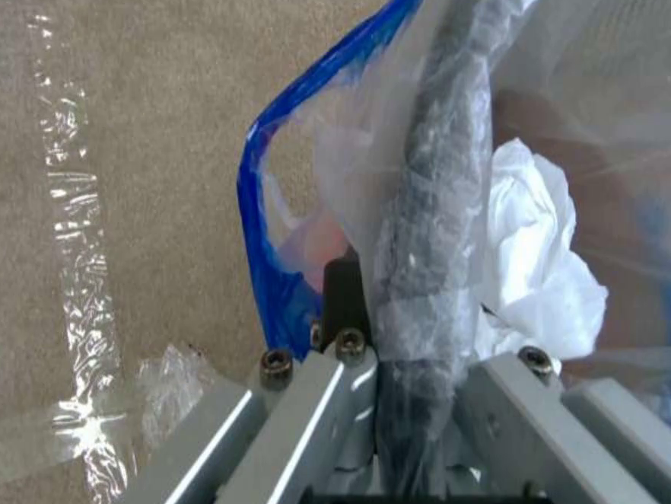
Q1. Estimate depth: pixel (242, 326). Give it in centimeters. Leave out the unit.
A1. 39.5

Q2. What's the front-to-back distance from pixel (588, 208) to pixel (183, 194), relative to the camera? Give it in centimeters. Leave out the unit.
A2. 17.6

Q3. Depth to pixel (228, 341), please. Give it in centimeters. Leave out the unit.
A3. 39.1

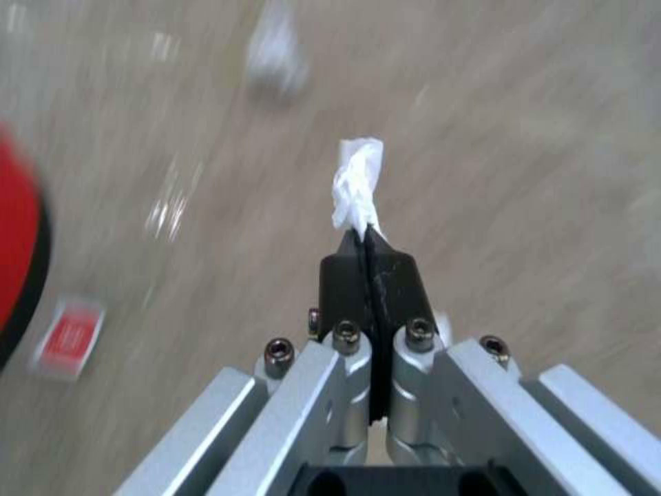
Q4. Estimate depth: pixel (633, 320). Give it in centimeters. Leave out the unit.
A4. 33.2

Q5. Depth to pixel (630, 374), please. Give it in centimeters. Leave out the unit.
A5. 31.0

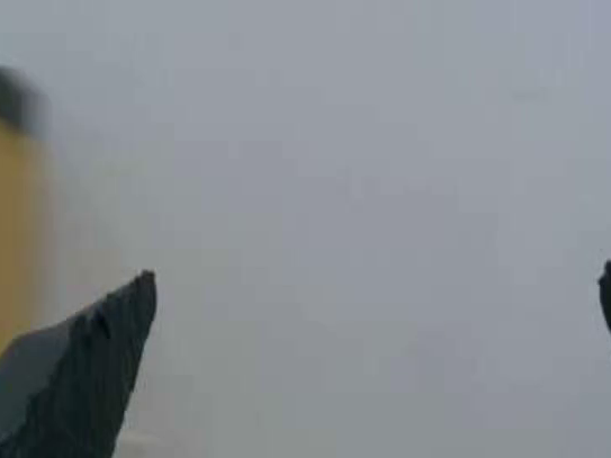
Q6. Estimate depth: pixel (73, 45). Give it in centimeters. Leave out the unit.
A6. 85.1

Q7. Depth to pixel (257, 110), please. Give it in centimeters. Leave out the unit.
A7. 83.7

